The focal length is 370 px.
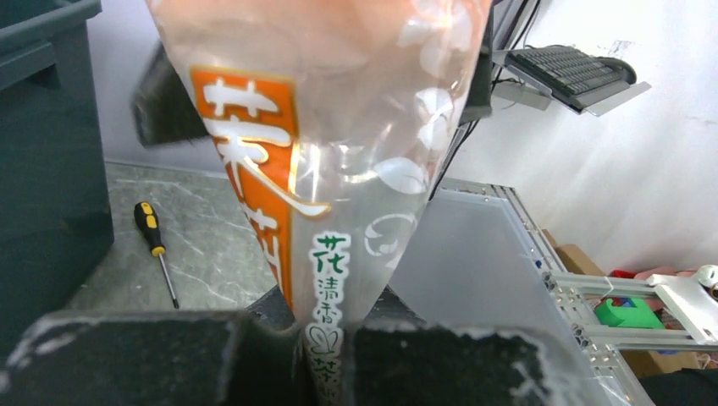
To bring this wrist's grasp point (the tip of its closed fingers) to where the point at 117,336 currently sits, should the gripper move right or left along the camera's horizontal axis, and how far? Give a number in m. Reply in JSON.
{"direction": "left", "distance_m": 0.016}

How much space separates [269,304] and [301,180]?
3.3cm

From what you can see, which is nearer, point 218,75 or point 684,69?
point 218,75

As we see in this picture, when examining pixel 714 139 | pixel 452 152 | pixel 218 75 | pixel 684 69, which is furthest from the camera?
pixel 714 139

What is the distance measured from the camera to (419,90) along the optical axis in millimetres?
64

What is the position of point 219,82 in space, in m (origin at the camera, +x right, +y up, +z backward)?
(-0.023, 0.021, -0.061)

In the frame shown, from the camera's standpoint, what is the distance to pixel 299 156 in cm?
6.4

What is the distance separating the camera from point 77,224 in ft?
1.42

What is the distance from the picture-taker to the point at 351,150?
0.06 metres

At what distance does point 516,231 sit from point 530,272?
0.12 metres

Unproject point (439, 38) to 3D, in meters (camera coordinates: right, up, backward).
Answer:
(0.014, 0.028, -0.061)

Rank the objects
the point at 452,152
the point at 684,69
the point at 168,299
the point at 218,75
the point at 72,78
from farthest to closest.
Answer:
1. the point at 684,69
2. the point at 452,152
3. the point at 168,299
4. the point at 72,78
5. the point at 218,75

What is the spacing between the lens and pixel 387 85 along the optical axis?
0.06 m

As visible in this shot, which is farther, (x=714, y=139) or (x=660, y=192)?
(x=660, y=192)

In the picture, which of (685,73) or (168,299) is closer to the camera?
(168,299)

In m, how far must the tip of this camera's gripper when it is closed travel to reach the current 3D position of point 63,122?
0.37

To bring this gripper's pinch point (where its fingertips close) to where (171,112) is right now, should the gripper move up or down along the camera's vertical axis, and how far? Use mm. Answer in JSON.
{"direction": "up", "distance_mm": 41}

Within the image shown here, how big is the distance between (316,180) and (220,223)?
2.004 ft

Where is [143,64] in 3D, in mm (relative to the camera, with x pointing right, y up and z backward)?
(-361, 237, -608)

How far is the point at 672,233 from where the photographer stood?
4.941ft

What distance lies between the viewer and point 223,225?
0.63 m

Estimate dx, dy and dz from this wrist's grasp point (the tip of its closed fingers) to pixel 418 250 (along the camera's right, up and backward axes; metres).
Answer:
(0.125, -0.072, -0.570)

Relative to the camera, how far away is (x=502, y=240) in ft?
2.67

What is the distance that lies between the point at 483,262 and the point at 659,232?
1227 millimetres

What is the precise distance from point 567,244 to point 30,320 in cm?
151.9

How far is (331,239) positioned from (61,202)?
45.1cm

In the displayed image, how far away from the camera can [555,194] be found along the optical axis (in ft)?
3.95
